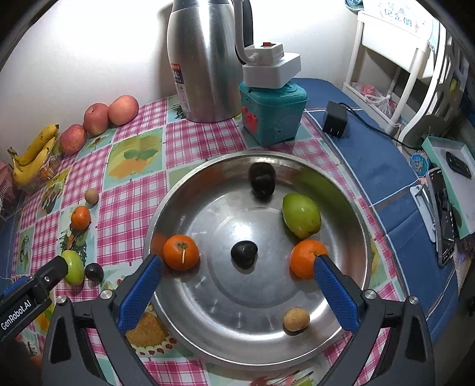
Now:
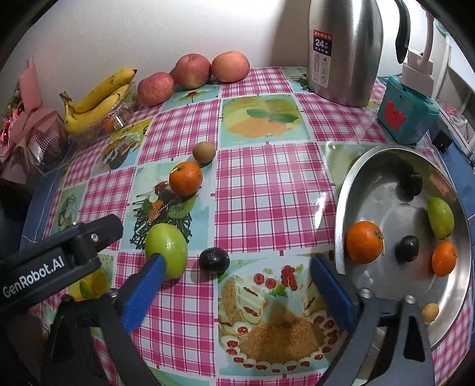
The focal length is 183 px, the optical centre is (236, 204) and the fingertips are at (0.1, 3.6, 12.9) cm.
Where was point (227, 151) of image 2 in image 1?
[106, 192]
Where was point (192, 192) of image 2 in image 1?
[85, 227]
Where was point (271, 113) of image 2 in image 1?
[140, 151]
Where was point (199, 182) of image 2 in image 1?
[87, 220]
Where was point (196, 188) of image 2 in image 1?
[87, 223]
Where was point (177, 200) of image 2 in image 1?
[80, 233]
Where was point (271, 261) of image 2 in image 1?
[125, 270]
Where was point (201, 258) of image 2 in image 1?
[85, 271]
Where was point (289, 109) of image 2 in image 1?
[154, 144]
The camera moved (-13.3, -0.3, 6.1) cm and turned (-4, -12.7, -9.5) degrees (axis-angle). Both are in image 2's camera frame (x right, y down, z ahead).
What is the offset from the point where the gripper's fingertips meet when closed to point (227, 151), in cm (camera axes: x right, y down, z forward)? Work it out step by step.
Same point in image 1: (106, 192)
Lens distortion: too large to triangulate
Estimated depth ~ 21.3 cm
Right of the camera = (x - centre x) * depth / focal length = (227 - 236) * 21.3 / 183 = -1.0 cm
Down from the camera = (y - centre y) * depth / focal length = (151 - 204) * 21.3 / 183 = -6.2 cm
Offset = (right, down, depth) - fingertips = (-1.0, -6.2, 21.3) - (0.1, 3.6, 12.9) = (-1.1, -9.8, 8.4) cm
Is that point where the fingertips would close? no
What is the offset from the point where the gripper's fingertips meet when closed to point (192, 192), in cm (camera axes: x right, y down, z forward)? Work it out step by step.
Same point in image 1: (85, 227)
Lens distortion: too large to triangulate
Estimated depth ~ 18.5 cm
Right of the camera ~ -4.6 cm
Down from the camera ~ -1.2 cm
Offset = (right, down, depth) - fingertips = (-4.6, -1.2, 18.5) - (0.1, 3.6, 12.9) = (-4.7, -4.8, 5.6) cm
Is that point where the fingertips would close? no
